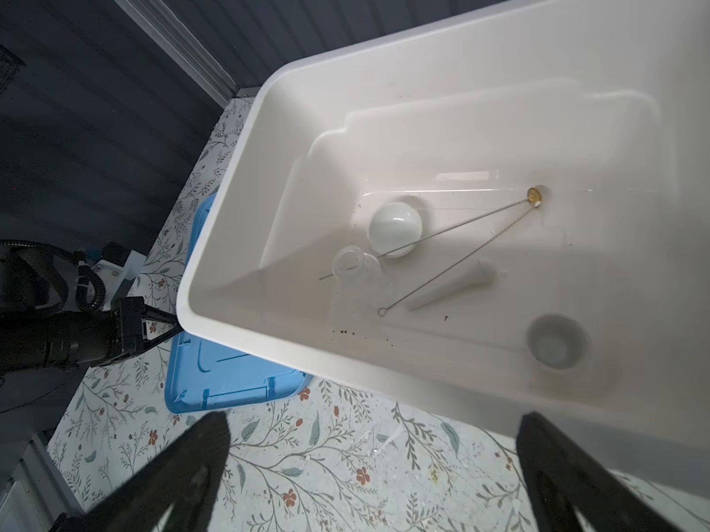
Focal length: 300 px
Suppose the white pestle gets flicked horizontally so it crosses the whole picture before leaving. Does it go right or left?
Left
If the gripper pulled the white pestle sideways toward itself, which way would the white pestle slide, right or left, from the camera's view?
Left
